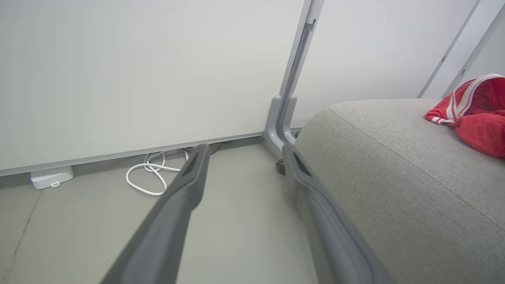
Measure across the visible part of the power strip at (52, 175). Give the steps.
Actual size ≈ 5.6 cm
Edges: (51, 168), (54, 188)
Apparent size = √((54 − 51)² + (188 − 168)²) = 20 px
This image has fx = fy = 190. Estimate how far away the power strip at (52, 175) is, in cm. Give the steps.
Distance from the camera = focal length × actual size ÷ apparent size = 190 × 5.6 ÷ 20 = 53.2 cm
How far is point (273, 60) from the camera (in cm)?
63.0
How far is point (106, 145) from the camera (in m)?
0.539
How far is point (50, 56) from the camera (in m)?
0.377
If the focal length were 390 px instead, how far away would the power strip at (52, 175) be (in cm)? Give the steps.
Distance from the camera = focal length × actual size ÷ apparent size = 390 × 5.6 ÷ 20 = 109.2 cm
